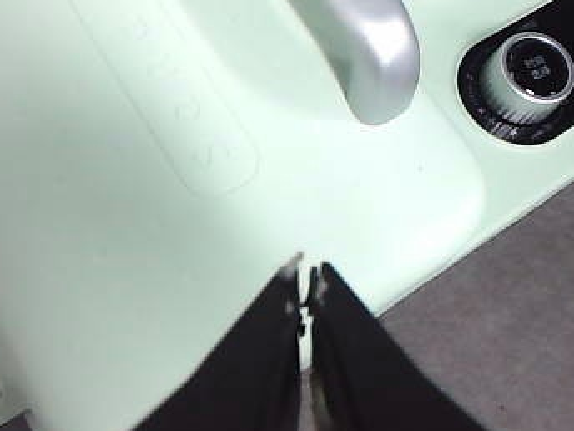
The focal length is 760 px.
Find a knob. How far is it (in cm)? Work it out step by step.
Pixel: (529, 77)
Edges: (494, 112), (560, 46)
Size in the image = √((560 − 494)² + (112 − 46)²) = 93 px
Actual size ≈ 3.9 cm
Depth = focal length × actual size / size in the image = 760 × 3.9 / 93 = 31.9 cm
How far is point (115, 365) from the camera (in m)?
0.22
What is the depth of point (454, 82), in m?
0.32
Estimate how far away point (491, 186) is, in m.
0.30
